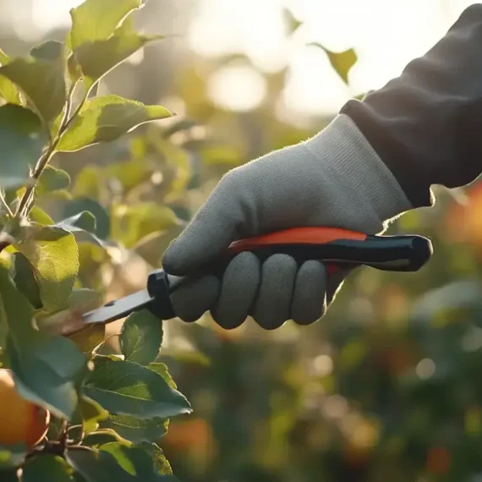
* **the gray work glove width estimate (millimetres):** 91
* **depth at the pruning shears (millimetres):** 753
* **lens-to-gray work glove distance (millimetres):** 776
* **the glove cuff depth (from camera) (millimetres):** 825
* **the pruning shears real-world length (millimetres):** 191
